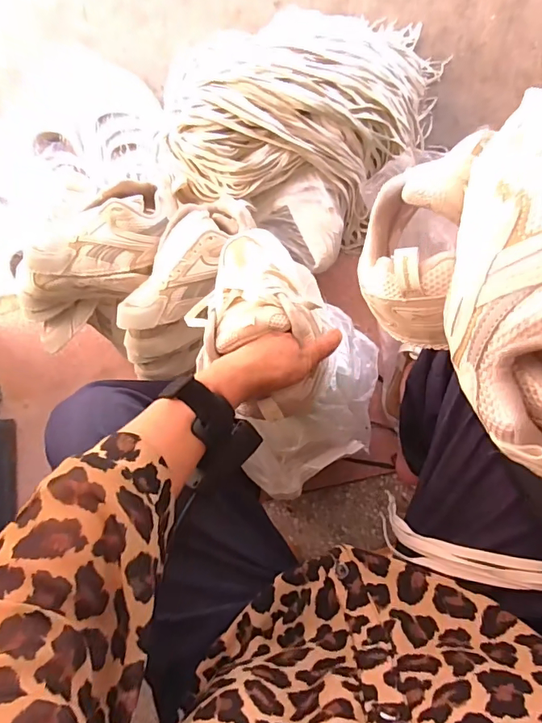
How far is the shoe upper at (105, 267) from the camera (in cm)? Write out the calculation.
Edges: (118, 183), (57, 351)
Actual size ≈ 27.2 cm
Size in the image = √((118 - 57)² + (351 - 183)²) = 179 px
Focal length ≈ 450 px
Distance from the camera = focal length × actual size / size in the image = 450 × 27.2 / 179 = 68.4 cm
